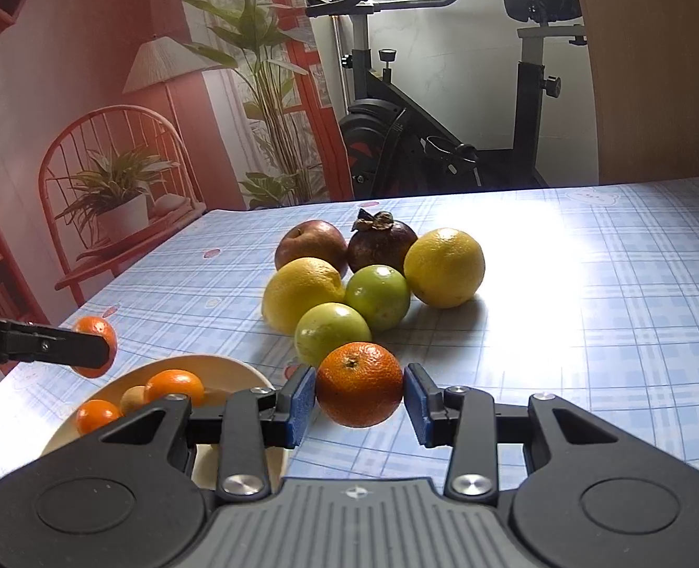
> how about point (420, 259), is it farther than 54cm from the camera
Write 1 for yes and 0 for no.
0
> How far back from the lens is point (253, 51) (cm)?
94.7
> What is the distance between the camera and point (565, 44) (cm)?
84.6
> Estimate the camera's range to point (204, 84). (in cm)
89.4
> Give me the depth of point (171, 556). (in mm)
39
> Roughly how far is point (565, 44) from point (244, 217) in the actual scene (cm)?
101.2
